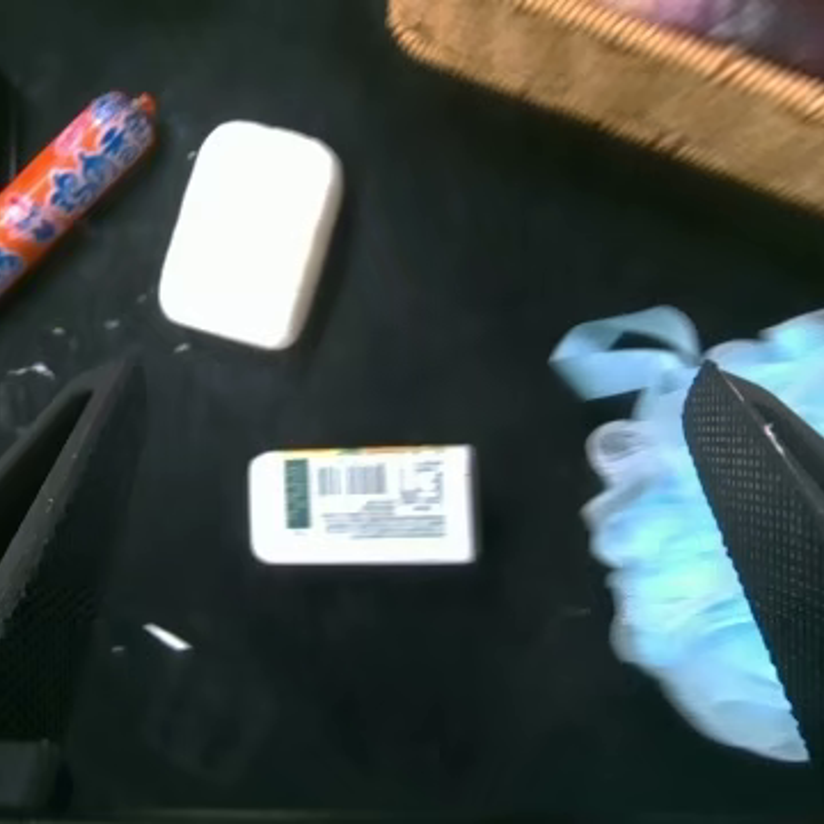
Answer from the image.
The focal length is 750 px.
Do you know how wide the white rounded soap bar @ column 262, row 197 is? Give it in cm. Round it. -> I'd put it at 6 centimeters.
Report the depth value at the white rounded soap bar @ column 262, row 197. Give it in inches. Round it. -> Roughly 12 inches.
